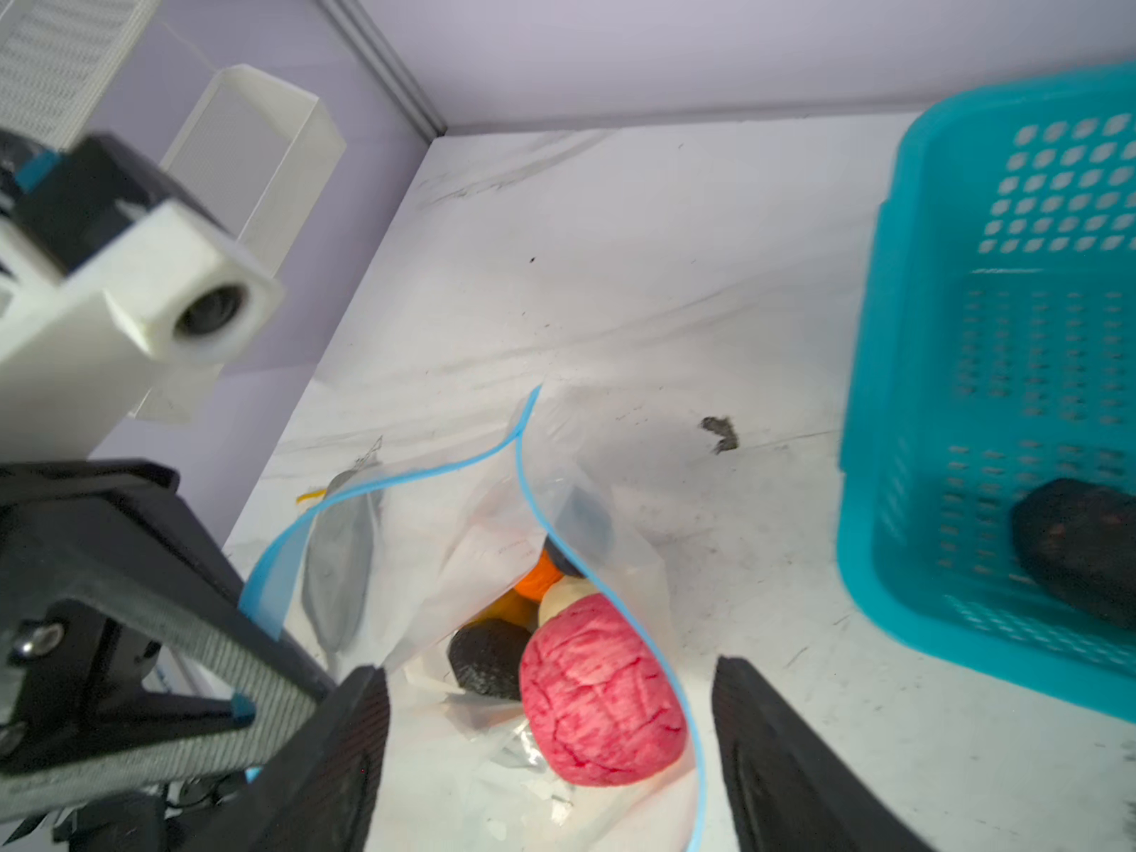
Question: Does the width of the pink food at (x=604, y=711) exceed 10 centimetres?
Answer: no

